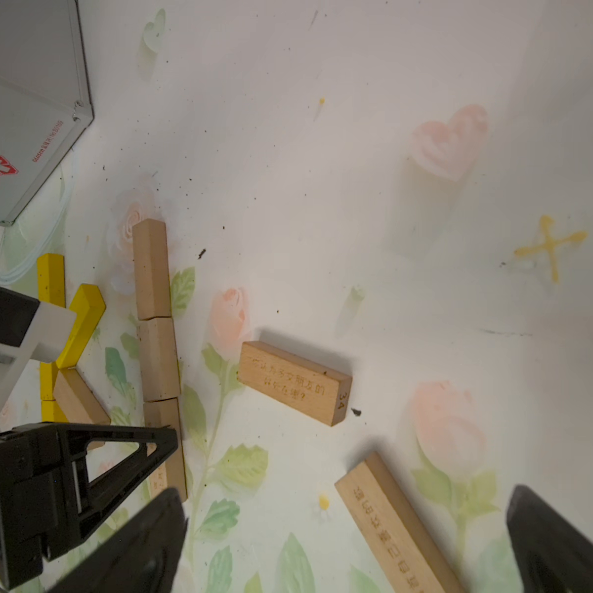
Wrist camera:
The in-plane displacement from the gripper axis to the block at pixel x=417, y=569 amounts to 34 mm right and 83 mm down.
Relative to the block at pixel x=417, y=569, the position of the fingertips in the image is higher.
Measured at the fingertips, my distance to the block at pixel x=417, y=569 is 93 mm.
